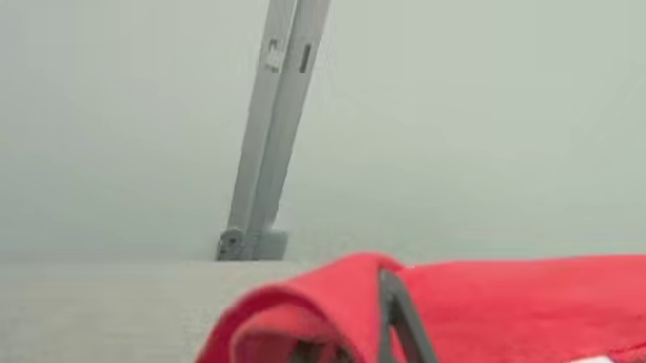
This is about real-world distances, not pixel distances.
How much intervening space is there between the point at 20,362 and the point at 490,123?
0.76m

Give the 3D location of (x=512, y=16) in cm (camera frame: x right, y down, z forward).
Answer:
(26.7, -22.9, 86.1)

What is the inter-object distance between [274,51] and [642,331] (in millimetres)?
668

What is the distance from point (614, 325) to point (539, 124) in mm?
897

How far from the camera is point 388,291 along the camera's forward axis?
9.2 cm

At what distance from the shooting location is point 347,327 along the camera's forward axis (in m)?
0.08

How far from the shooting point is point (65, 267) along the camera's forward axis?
490 mm

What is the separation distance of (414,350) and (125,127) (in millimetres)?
692

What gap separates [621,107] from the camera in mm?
1017

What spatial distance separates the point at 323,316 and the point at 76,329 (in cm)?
36.8

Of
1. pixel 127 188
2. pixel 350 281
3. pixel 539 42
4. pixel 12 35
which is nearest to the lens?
pixel 350 281

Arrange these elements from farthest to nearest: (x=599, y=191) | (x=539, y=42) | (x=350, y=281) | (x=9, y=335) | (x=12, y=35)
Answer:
(x=599, y=191) → (x=539, y=42) → (x=12, y=35) → (x=9, y=335) → (x=350, y=281)

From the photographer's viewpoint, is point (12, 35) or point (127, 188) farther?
point (127, 188)

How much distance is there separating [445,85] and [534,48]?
0.485 ft

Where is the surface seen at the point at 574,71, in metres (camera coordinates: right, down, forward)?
(0.394, -0.171, 0.945)

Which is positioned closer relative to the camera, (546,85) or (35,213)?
(35,213)

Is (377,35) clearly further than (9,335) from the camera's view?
Yes

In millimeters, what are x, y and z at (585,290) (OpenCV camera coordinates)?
(60, 25, 131)

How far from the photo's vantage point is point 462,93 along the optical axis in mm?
892

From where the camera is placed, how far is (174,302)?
18.01 inches

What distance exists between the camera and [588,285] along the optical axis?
13.4cm

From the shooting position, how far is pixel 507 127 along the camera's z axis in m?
0.95

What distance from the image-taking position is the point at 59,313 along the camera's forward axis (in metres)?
0.41
